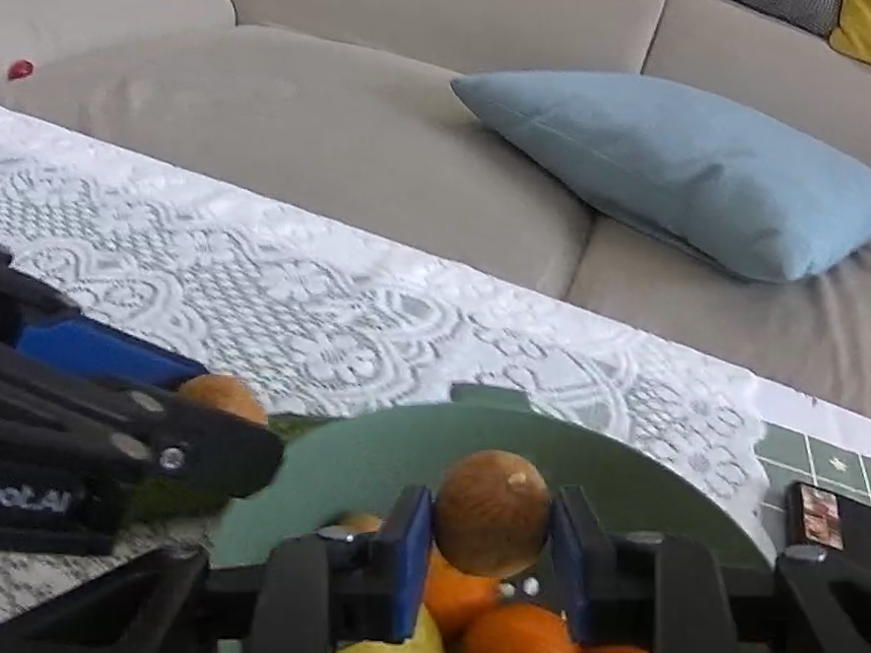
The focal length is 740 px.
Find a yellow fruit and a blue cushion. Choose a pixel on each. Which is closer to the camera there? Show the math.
Yellow fruit: at (491, 516), depth ≈ 13.9 cm
Blue cushion: at (703, 173), depth ≈ 66.7 cm
Compare the depths: 13.9 < 66.7
Closer to the camera: yellow fruit
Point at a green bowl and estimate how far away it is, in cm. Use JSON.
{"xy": [354, 463], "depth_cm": 26.4}
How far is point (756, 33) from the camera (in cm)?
114.4
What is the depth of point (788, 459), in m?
0.465
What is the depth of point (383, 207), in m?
0.646
